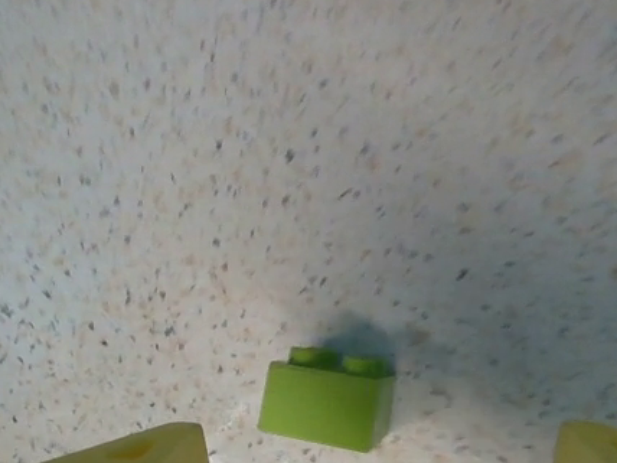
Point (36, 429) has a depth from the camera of 21.1 cm.
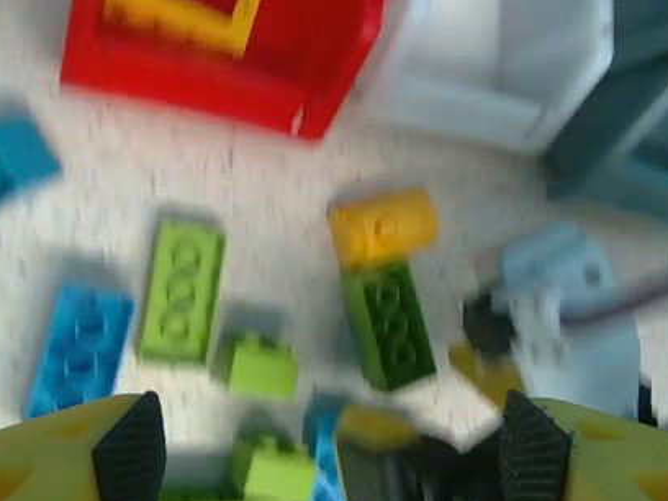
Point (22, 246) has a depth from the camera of 27.4 cm.
